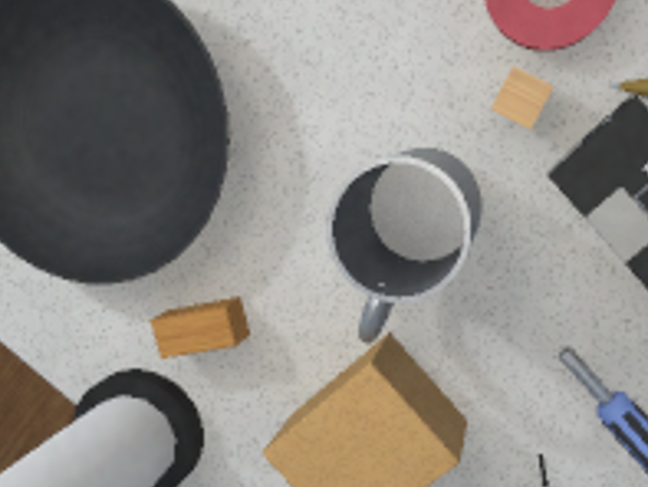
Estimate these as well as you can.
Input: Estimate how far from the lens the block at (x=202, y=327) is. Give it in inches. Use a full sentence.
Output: The camera is separated from the block at (x=202, y=327) by 20.1 in.
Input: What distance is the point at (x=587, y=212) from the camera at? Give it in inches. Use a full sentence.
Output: In this image, the depth of the point at (x=587, y=212) is roughly 17.3 in.
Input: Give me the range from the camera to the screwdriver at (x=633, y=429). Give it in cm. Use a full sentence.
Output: The distance between the lens and the screwdriver at (x=633, y=429) is 46.5 cm.
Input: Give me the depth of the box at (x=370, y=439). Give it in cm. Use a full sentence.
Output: Looking through the camera, the box at (x=370, y=439) is about 45.3 cm away.
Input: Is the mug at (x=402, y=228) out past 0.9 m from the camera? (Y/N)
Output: N
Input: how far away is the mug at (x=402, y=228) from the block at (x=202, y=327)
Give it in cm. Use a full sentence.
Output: The 3D distance between the block at (x=202, y=327) and the mug at (x=402, y=228) comes to 13.9 cm.
